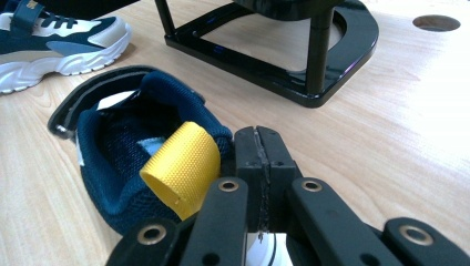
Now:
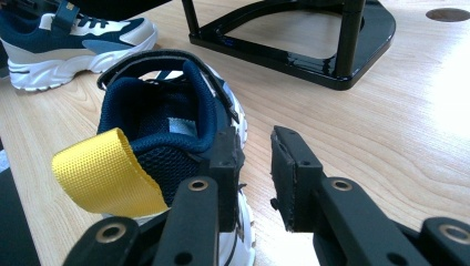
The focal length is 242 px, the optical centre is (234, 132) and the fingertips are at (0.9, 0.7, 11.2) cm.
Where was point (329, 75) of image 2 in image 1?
[300, 92]
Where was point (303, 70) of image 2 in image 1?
[275, 83]
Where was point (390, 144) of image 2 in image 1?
[352, 176]
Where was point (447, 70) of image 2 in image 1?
[424, 88]
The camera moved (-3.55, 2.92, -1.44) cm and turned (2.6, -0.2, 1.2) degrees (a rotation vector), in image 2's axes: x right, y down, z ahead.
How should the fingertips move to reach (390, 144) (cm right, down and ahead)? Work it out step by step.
Same point in image 1: (352, 176)
Lens distortion: small
Without the rotation = (352, 176) rotated by (-2.6, 0.2, -1.2) degrees = (355, 185)
Shift in y = 185 − 144 = 41 px
Pixels from centre = 185 − 132 = 53 px
Depth = (focal length × move down − pixels from centre × move ahead) ÷ shift = (242 × 2.92 − 53 × (-1.44)) ÷ 41 = (706.64 − (-76.32)) ÷ 41 = 782.96 ÷ 41 = 19.1 cm
Right of the camera ≈ 12.5 cm
Down from the camera ≈ 1.0 cm
Offset = (right, down, depth) − fingertips = (12.5, 1.0, 19.1) − (0.9, 0.7, 11.2) = (11.6, 0.3, 7.9) cm
Between the fingers? no
